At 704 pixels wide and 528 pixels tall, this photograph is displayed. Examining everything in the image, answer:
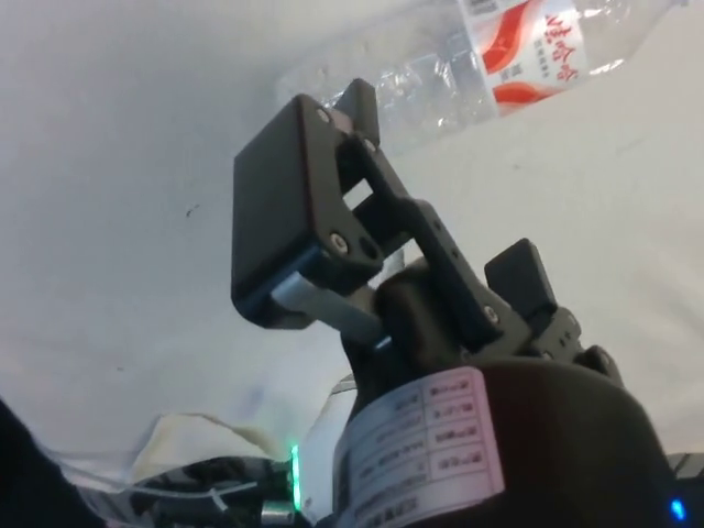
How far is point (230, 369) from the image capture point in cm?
61.4

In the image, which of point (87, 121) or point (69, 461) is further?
point (69, 461)

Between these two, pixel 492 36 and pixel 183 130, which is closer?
pixel 492 36

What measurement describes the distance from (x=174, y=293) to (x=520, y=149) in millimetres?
283

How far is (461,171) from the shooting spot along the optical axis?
0.457 metres

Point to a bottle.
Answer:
(484, 65)

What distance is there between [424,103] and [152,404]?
0.438 metres

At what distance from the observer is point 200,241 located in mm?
488

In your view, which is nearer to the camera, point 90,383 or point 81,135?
point 81,135

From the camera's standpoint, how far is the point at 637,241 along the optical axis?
20.58 inches

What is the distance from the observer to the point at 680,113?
1.424ft

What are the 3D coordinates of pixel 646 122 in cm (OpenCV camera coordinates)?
(19.0, -9.9, 43.7)

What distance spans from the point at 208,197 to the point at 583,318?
0.343m

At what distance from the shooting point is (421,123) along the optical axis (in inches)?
13.83

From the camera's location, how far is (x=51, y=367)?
591mm

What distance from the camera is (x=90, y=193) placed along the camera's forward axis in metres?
0.447

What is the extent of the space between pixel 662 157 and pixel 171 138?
1.075 ft

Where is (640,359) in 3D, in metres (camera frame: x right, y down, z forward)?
(0.277, 0.080, 0.649)
